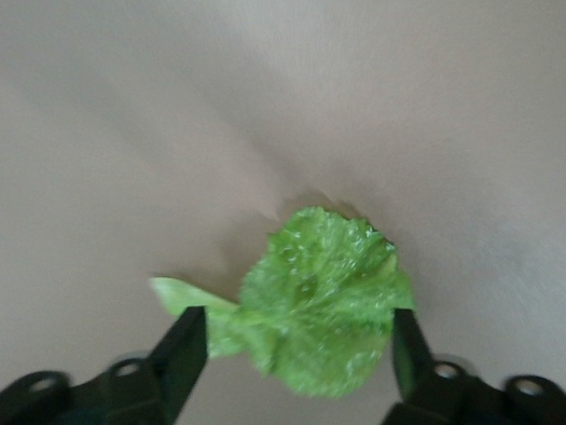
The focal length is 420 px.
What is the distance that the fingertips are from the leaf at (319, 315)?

Looks like 4.3 inches.

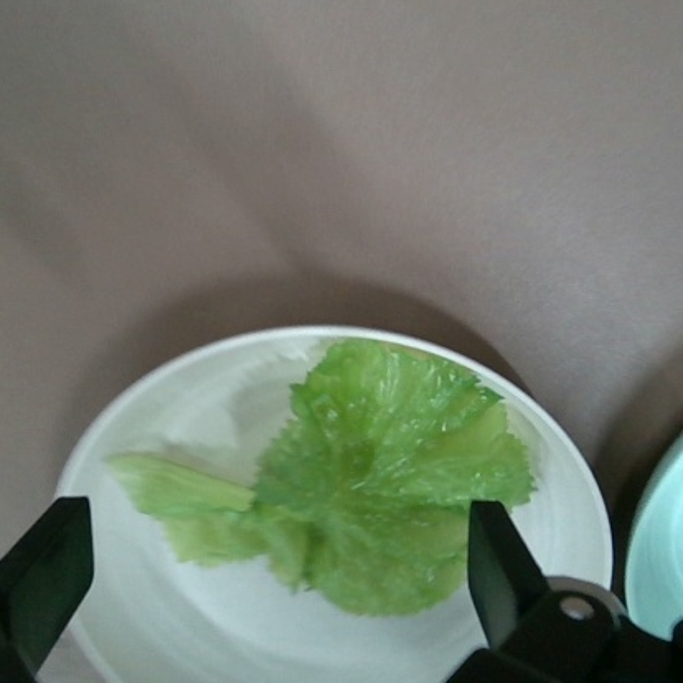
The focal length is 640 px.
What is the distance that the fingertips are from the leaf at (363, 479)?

Looks like 3.9 inches.

